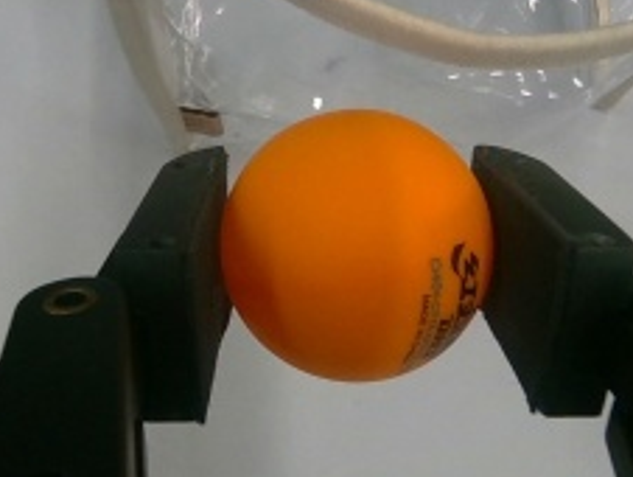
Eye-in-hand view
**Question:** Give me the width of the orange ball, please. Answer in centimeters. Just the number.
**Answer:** 4

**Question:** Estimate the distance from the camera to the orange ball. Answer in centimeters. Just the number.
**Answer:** 9

